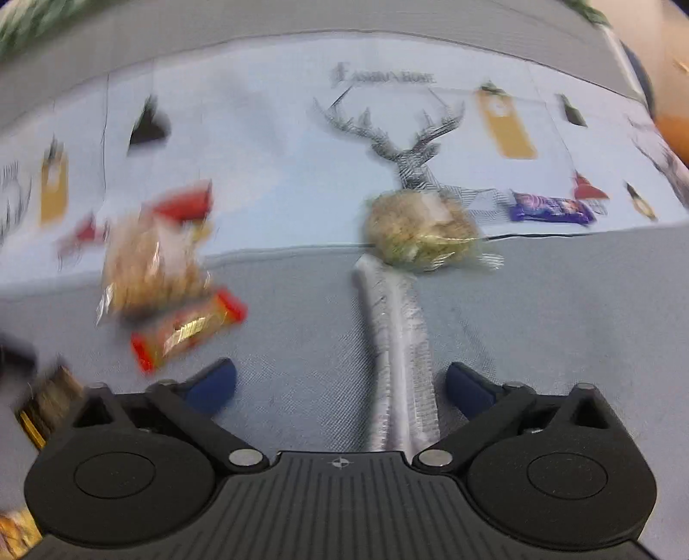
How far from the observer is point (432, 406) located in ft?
0.42

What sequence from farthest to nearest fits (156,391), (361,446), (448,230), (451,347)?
(448,230)
(451,347)
(361,446)
(156,391)

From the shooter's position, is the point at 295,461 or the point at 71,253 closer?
the point at 295,461

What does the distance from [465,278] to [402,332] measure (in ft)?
0.23

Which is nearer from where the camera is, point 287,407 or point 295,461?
point 295,461

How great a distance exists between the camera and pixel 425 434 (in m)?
0.12

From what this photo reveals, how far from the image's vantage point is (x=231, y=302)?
0.18 meters

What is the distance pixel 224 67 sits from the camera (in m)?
0.30

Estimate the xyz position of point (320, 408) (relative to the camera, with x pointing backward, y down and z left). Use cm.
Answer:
(-13.0, 5.1, 0.9)

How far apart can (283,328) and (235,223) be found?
12.8 cm

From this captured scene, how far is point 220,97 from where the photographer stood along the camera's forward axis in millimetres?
305

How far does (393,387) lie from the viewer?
0.451 ft

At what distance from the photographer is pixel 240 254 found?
0.22 m

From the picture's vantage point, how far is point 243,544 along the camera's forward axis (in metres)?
0.04

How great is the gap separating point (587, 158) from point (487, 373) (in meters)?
0.42

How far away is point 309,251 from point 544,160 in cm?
33.0

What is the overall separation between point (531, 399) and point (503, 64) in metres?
0.49

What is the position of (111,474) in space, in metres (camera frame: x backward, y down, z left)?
(-0.042, 0.036, 0.044)

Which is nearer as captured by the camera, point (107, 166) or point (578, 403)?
point (578, 403)

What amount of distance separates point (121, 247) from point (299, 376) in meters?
0.13

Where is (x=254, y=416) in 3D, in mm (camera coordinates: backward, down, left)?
(-125, 54, 37)

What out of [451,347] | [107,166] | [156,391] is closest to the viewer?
[156,391]

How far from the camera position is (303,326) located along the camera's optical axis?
0.17 meters
